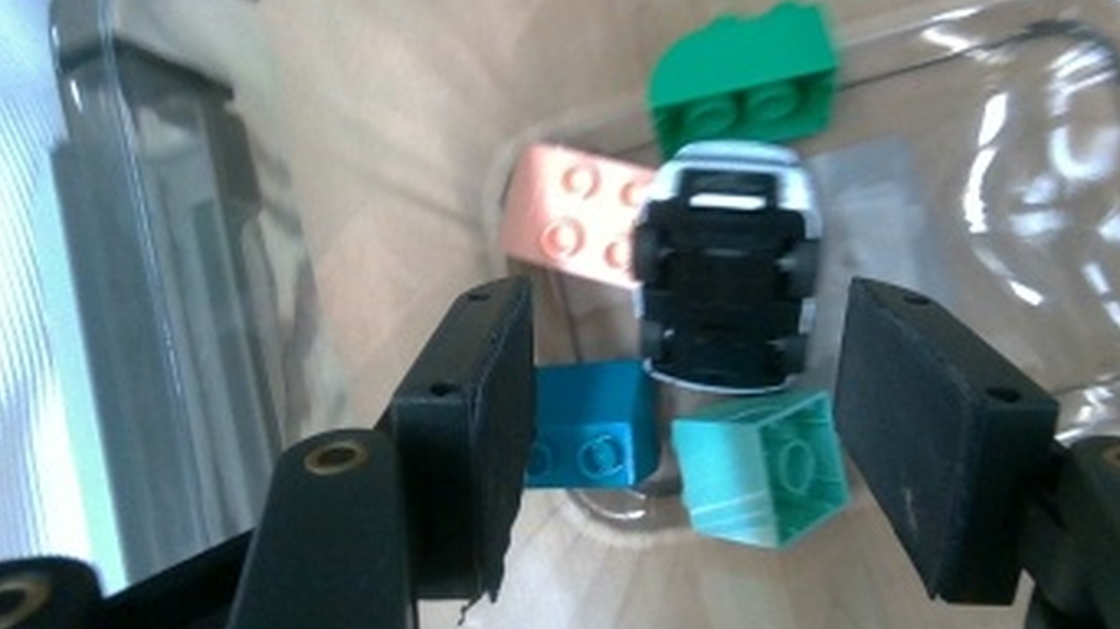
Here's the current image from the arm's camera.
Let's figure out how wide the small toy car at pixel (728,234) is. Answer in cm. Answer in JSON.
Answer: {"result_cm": 4.2}
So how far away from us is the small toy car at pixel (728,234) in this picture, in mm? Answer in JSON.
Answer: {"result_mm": 159}
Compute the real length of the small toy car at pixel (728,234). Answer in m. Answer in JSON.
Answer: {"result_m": 0.061}
